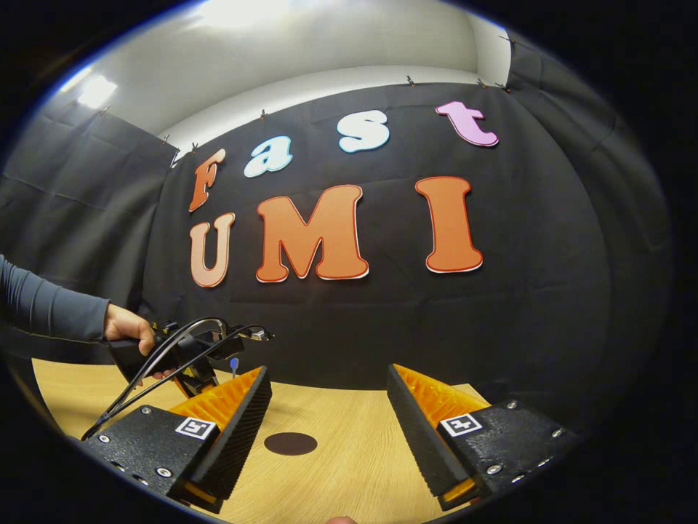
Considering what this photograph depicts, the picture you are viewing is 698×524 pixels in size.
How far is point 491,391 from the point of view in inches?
18.42

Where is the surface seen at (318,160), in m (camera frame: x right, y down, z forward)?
(-0.097, -0.392, 0.725)

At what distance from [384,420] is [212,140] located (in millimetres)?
1588

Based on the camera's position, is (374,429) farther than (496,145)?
No

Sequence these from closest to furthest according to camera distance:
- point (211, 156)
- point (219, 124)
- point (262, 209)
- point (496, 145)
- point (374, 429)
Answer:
point (374, 429), point (496, 145), point (262, 209), point (211, 156), point (219, 124)

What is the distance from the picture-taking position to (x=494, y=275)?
51.7 centimetres

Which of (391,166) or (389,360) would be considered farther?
(391,166)

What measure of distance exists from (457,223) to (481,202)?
0.345 feet

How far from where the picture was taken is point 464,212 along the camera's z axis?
557 mm

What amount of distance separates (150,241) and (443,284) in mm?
1359

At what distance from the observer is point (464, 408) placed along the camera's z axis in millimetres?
79

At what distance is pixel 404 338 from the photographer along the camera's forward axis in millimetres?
573

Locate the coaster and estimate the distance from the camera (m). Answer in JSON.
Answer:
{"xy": [291, 443], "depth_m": 0.267}

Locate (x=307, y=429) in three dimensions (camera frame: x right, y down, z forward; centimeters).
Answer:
(-7.0, 36.0, 33.2)

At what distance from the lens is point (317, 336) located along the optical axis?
0.646 metres

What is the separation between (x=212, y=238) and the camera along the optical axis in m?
0.851

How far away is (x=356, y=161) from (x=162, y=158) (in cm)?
125.2

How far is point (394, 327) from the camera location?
0.584 metres
